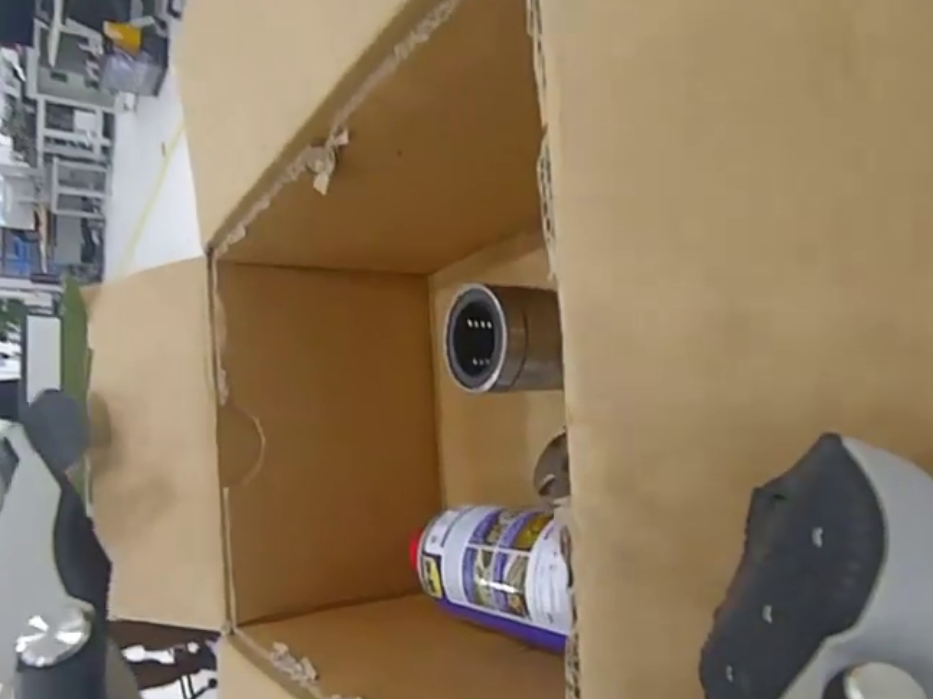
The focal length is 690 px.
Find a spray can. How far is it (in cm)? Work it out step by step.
Pixel: (498, 567)
Endpoints: (492, 506), (492, 627)
Span in the image = 627 - 506 = 121 px
True span: about 6.0 cm
Distance from the camera = focal length * true span / span in the image = 690 * 6.0 / 121 = 34.2 cm
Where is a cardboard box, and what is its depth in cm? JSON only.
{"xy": [927, 107], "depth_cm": 10.2}
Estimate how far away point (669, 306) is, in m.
0.14
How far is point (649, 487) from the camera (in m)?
0.14
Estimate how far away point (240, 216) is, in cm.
36.8
